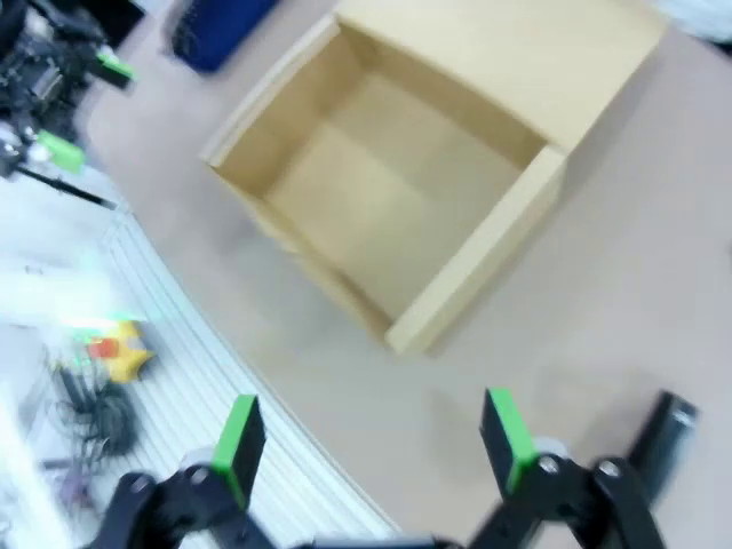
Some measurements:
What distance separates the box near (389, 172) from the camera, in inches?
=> 15.0 in.
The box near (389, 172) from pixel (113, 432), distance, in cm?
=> 66.2 cm.
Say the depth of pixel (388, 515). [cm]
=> 34.5 cm.
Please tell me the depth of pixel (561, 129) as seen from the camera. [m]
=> 0.252 m.
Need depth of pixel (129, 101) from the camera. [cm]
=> 54.4 cm.
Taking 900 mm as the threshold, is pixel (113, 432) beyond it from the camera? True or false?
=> False.
